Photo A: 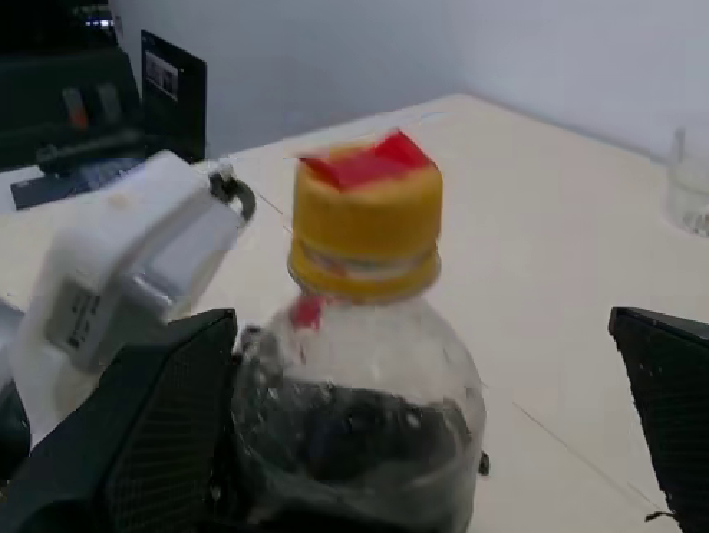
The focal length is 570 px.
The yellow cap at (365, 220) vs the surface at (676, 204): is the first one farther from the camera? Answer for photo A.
No.
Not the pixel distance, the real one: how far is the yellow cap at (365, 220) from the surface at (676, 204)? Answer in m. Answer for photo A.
About 0.490 metres.
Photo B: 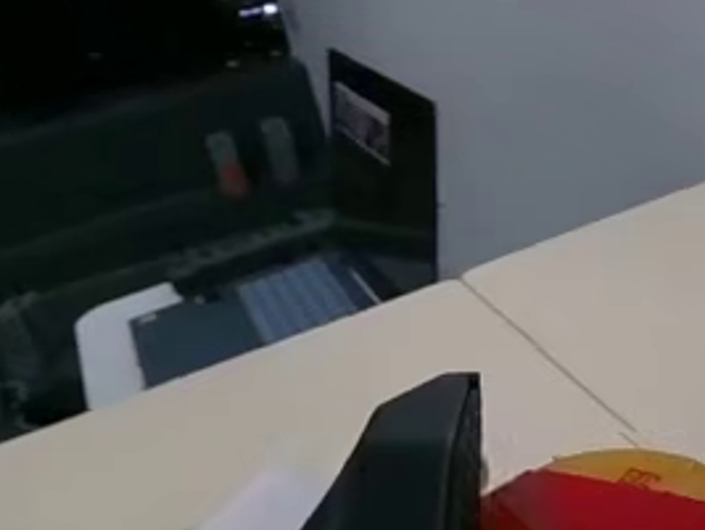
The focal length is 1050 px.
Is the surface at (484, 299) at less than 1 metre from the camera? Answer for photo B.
Yes.
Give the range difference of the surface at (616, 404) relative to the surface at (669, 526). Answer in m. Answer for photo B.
About 0.422 metres.
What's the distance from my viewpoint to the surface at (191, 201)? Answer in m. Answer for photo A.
About 0.116 metres.
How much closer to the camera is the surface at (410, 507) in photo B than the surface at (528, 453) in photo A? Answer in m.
0.230 metres.
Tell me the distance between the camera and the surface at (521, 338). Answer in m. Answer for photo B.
About 0.596 metres.
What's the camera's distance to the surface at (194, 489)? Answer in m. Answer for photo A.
About 0.080 metres.
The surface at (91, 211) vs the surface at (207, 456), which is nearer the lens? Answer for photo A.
The surface at (207, 456).
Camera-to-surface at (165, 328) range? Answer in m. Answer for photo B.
About 1.045 metres.
